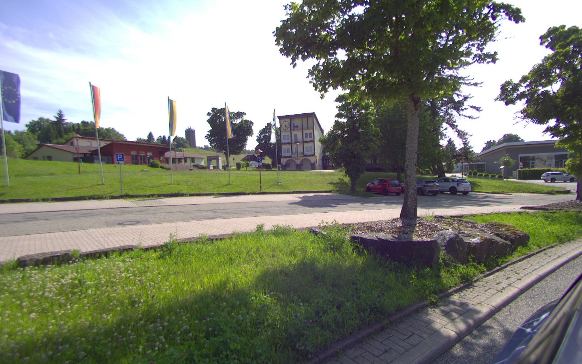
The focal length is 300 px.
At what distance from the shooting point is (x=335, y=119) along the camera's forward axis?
2849 cm

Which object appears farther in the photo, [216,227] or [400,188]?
[400,188]

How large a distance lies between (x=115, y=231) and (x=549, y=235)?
11.2m

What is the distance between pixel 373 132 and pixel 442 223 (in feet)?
66.2

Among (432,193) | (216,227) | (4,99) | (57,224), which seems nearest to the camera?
(216,227)

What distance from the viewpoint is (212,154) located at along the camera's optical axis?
239ft

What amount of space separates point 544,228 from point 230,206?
42.8ft

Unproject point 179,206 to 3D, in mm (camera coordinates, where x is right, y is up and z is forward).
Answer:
(-5817, -1430, 16227)

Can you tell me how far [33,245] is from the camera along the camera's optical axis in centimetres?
657

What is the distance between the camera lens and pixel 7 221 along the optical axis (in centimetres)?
1062

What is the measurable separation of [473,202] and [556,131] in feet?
21.3

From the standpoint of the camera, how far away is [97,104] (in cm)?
2230

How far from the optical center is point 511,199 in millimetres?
23373

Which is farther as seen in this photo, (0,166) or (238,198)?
(0,166)

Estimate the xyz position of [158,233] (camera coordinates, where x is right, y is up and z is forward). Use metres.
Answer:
(-3.47, -1.42, 8.15)

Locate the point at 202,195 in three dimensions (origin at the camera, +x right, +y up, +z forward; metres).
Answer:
(-6.46, -1.23, 22.87)

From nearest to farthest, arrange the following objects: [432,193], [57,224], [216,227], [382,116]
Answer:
[216,227], [57,224], [432,193], [382,116]

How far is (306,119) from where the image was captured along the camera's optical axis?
68185 millimetres

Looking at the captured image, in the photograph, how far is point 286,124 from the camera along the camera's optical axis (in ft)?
226

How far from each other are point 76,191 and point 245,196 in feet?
37.1

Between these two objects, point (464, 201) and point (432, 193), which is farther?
point (432, 193)

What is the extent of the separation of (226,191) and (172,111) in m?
7.96

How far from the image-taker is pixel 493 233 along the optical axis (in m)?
6.18
